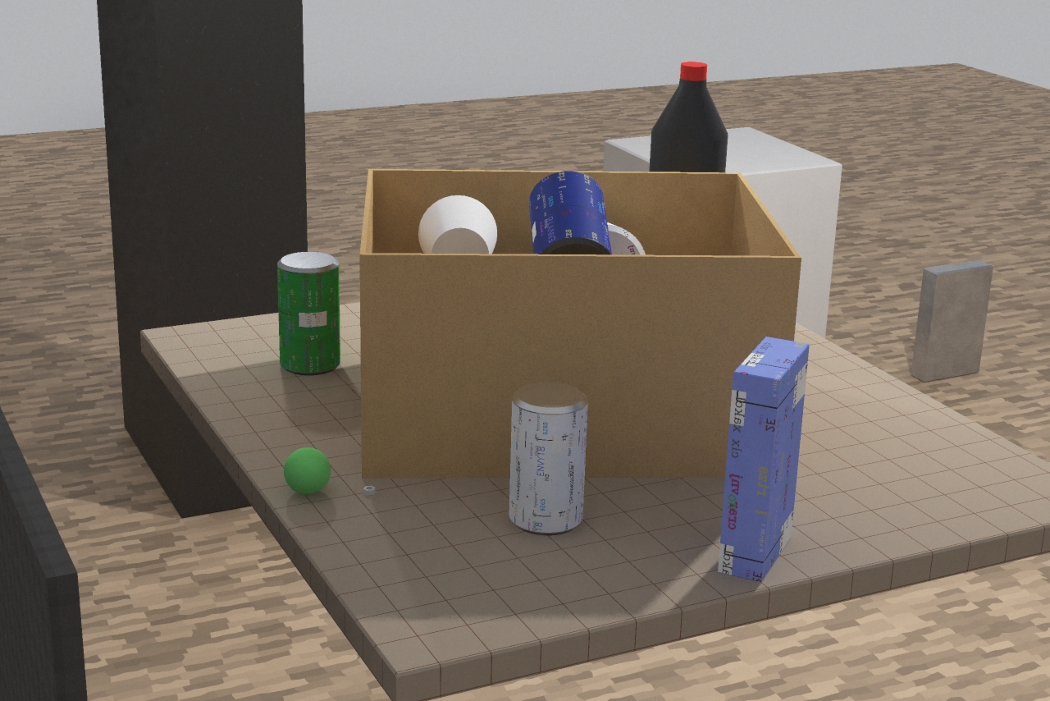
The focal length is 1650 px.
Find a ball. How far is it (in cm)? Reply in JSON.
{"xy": [307, 470], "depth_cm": 149.1}
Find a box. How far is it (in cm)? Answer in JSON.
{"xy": [762, 457], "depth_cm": 134.5}
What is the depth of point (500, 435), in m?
1.544
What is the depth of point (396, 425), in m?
1.534
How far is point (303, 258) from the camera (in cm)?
177.4
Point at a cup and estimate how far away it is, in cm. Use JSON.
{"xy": [458, 227], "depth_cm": 162.2}
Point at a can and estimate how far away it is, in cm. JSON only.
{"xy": [548, 458], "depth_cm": 142.1}
